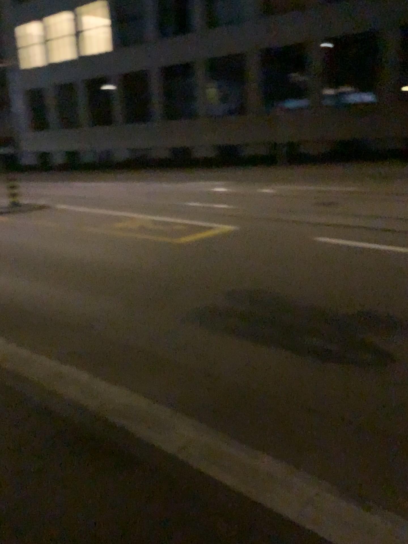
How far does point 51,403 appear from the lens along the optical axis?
9.57 feet

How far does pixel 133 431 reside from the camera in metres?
2.59

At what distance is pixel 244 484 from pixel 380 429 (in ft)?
3.38

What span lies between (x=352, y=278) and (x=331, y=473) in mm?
2807

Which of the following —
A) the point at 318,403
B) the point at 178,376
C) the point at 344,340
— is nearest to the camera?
the point at 318,403

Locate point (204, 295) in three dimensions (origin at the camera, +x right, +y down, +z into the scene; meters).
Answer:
(0.01, 0.31, 4.80)

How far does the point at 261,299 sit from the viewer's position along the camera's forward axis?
4.57 meters

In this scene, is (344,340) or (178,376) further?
(344,340)

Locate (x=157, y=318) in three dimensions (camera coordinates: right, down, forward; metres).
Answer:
(-0.45, 0.52, 4.51)

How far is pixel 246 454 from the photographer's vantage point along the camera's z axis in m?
2.40

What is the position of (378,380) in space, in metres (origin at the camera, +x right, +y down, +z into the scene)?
(1.23, 0.80, 3.20)

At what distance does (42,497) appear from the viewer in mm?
2098

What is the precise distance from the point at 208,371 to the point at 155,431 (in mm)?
907

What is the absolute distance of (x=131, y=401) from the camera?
2922 millimetres

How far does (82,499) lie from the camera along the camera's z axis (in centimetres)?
208

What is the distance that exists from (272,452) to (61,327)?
2553mm

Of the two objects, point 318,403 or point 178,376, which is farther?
point 178,376

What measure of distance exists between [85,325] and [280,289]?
199 cm

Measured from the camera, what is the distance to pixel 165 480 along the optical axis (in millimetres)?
2227

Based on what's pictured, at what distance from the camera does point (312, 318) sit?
4.08 m

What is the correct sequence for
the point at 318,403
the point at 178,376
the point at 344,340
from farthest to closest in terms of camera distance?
the point at 344,340
the point at 178,376
the point at 318,403

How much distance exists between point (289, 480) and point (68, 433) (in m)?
1.24
